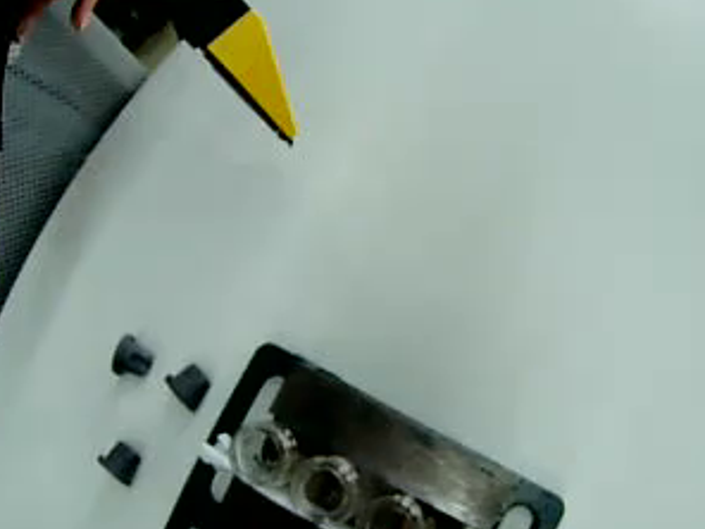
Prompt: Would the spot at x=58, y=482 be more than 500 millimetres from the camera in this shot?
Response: Nope.

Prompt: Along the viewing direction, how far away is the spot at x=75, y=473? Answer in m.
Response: 0.20 metres.

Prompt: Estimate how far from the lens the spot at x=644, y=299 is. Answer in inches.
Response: 8 inches.

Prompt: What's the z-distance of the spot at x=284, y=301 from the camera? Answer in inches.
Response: 9 inches.

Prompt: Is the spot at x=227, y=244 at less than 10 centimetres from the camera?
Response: Nope.

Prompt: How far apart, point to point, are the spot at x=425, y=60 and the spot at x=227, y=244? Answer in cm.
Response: 14 centimetres.

